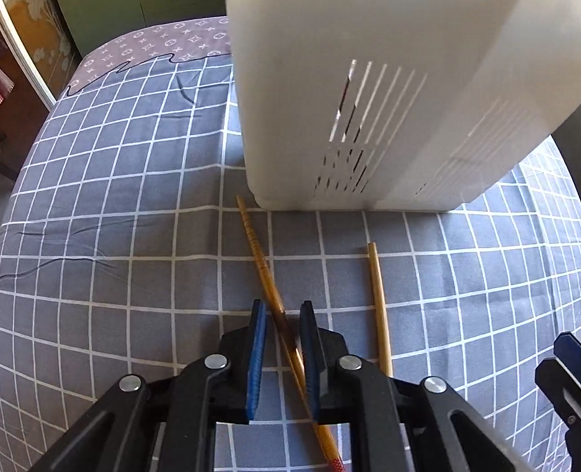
Prompt: Can you tell me whether the spot at x=89, y=235 or the spot at x=86, y=56 is closer to the camera?
A. the spot at x=89, y=235 B. the spot at x=86, y=56
Response: A

Prompt: please estimate depth for the spot at x=179, y=95
A. 38.9 cm B. 18.0 cm
Response: B

Prompt: Depth of the spot at x=102, y=194 from the viewer?
A. 14.6 cm B. 23.5 cm
Response: A

